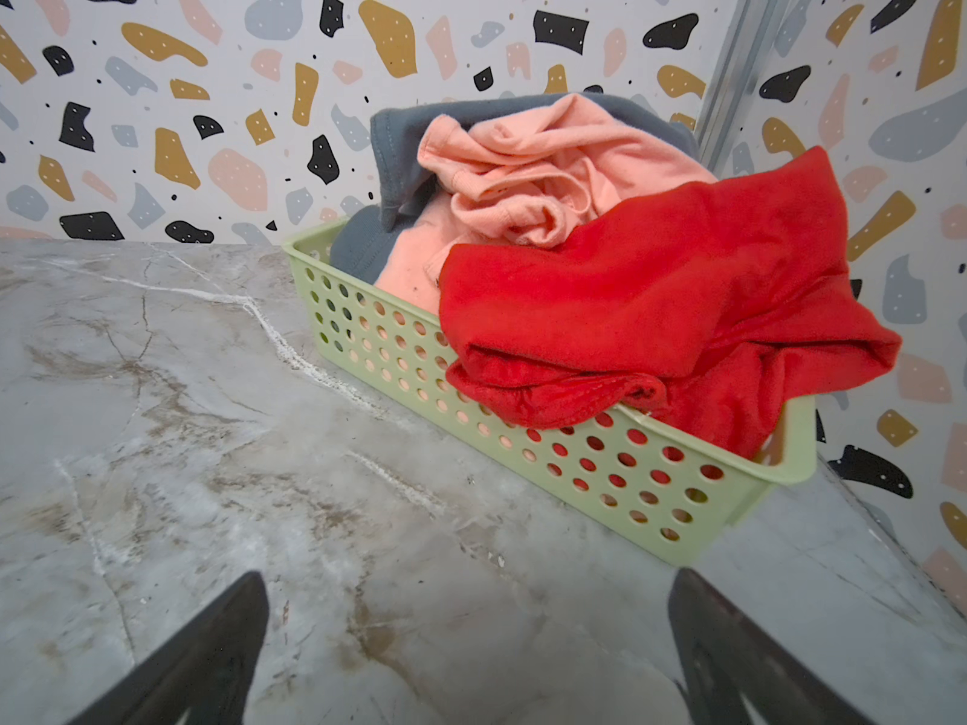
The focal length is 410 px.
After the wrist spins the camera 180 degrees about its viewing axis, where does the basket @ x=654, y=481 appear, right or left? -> left
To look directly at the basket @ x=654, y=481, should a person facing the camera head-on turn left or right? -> left
